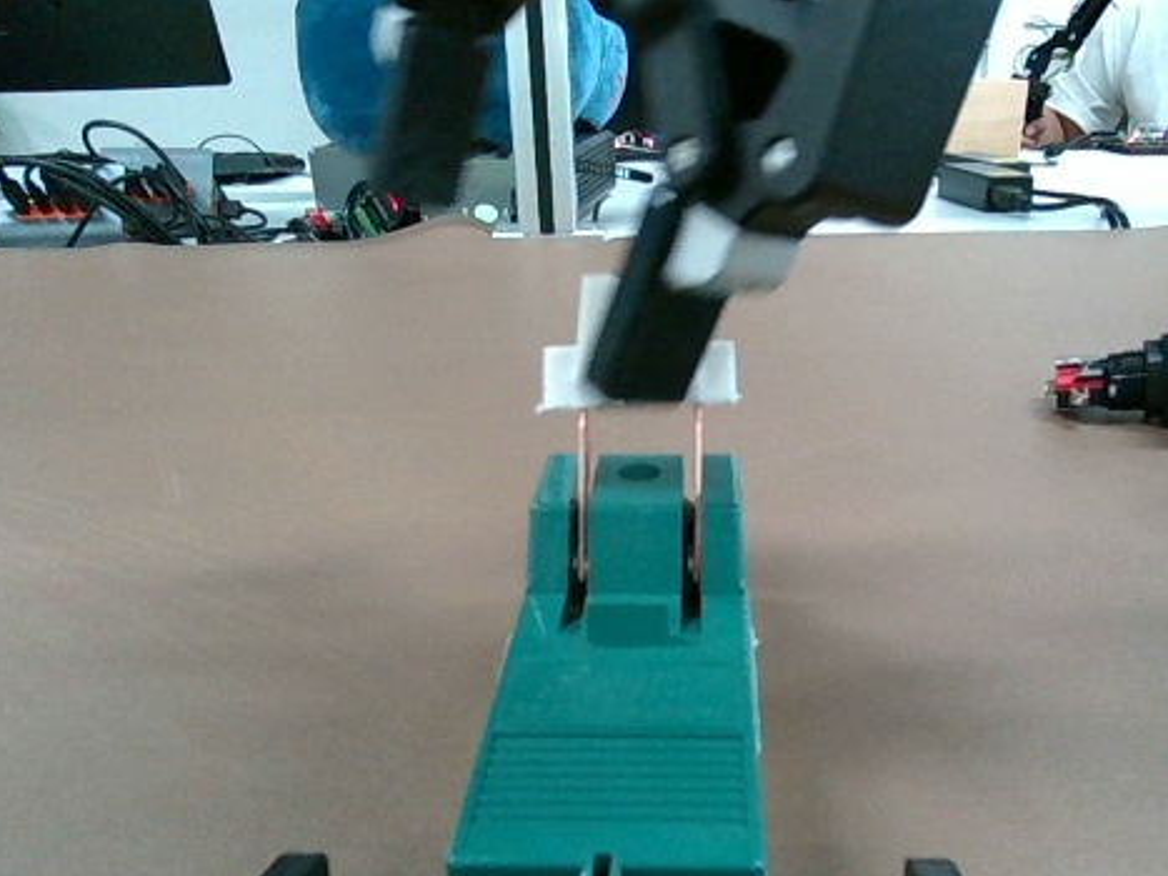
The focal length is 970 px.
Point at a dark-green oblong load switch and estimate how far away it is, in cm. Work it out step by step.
Position in the image: (611, 762)
Endpoints: (488, 712), (759, 712)
Apparent size = 759 - 488 = 271 px
Physical size ≈ 4.3 cm
Depth = focal length * physical size / apparent size = 970 * 4.3 / 271 = 15.4 cm
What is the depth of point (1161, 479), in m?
0.308
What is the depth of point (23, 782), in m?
0.186
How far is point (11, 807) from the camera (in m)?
0.179
